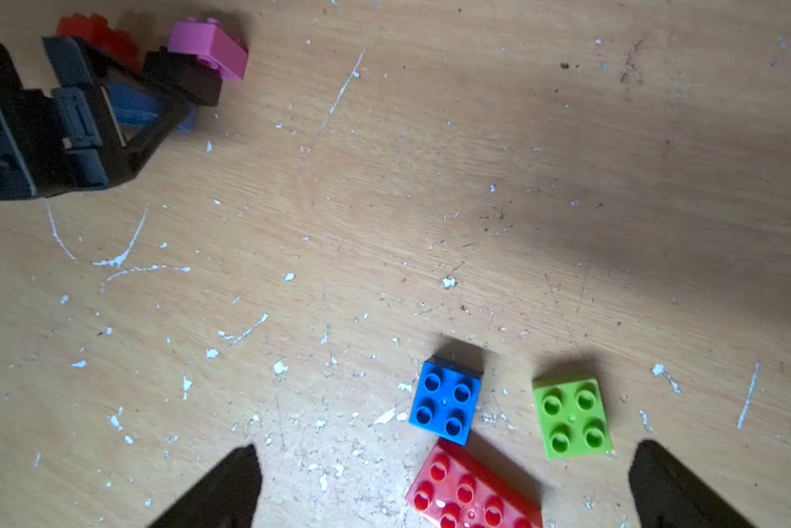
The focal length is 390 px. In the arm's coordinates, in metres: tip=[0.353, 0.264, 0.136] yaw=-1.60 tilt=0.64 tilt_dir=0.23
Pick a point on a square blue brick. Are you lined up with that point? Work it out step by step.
Square blue brick: at (445, 399)
Going straight down, the gripper lands at: (475, 382)
Gap right in the picture ≈ -0.016 m
Gap up in the picture ≈ -0.008 m
Picture right, in the arm's axes = (cos(yaw), sin(yaw)) = (cos(-1.60), sin(-1.60)) = (-0.029, -1.000)
Picture up, in the arm's axes = (-sin(yaw), cos(yaw)) = (1.000, -0.029)
Move = gap right * picture right + gap up * picture up = -0.016 * (-0.029, -1.000) + (-0.008) * (1.000, -0.029) = (-0.008, 0.016) m
New position = tip + move = (0.353, 0.264) + (-0.008, 0.016) = (0.345, 0.280) m
Length of the move = sqrt((-0.008)^2 + 0.016^2) = 0.018 m
Lined up (within 0.02 m)? 0.018 < 0.02, so yes
